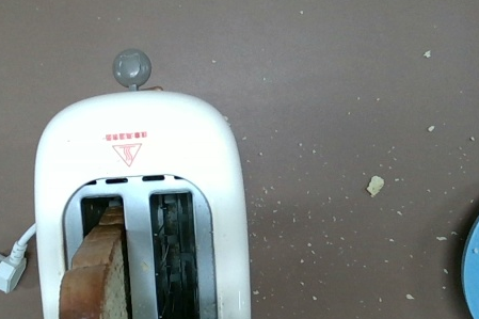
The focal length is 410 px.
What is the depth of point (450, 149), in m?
0.392
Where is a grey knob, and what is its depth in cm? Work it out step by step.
Pixel: (130, 63)
Edges: (118, 54), (145, 81)
Size in the image = √((145 - 118)² + (81 - 54)²) = 38 px
Real size ≈ 2.4 cm
Distance from the camera = focal length · real size / size in the image = 410 · 2.4 / 38 = 25.9 cm
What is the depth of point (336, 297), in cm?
40.8
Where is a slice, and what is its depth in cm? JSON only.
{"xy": [93, 318], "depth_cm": 17.9}
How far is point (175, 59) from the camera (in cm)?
39.3
